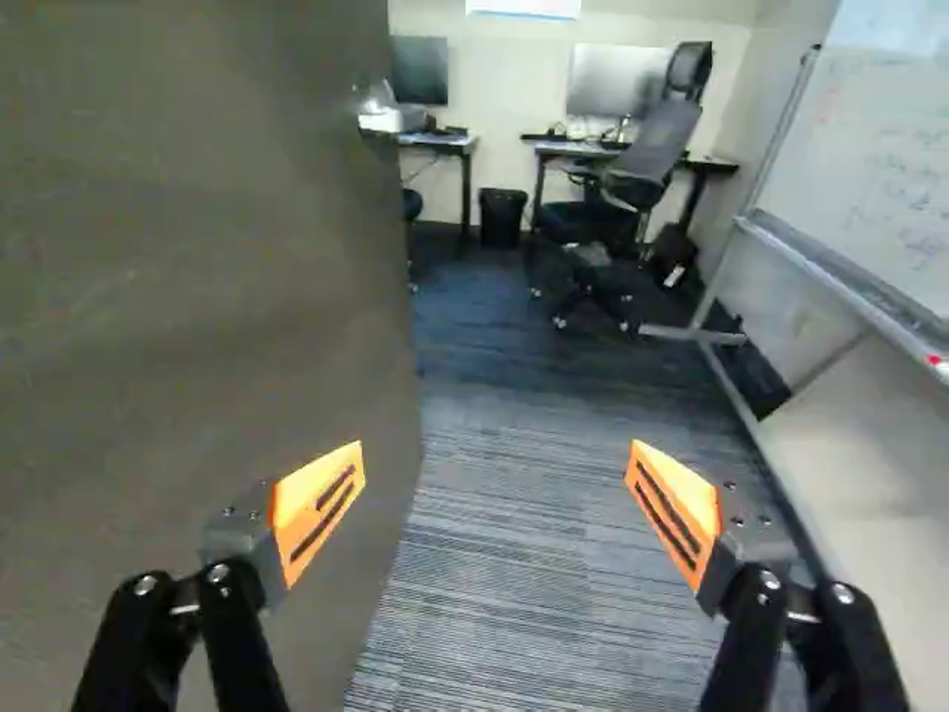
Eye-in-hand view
Q: Give me the signed offset of the monitor from the camera along each of the axes x forward, y left, z up, in centimeters.
A: 224.5, -83.5, 185.1
